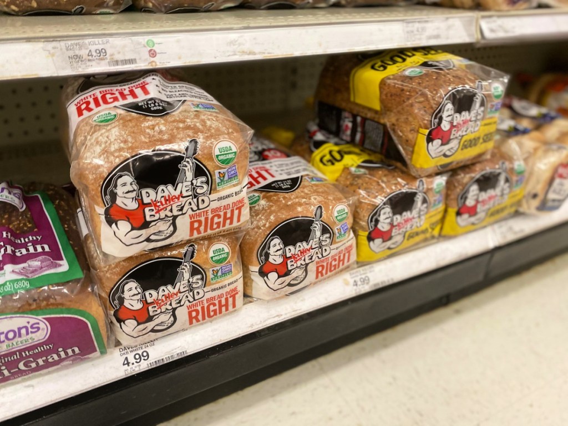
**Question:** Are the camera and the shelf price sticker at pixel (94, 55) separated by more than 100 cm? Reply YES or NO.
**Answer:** NO

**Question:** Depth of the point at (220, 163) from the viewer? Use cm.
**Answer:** 52.7

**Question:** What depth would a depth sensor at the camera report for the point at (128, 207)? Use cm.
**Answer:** 49.9

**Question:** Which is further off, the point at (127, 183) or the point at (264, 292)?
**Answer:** point at (264, 292)

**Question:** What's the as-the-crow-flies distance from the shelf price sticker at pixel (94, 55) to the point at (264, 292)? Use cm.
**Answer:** 26.0

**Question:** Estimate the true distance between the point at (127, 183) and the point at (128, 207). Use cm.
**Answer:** 1.9

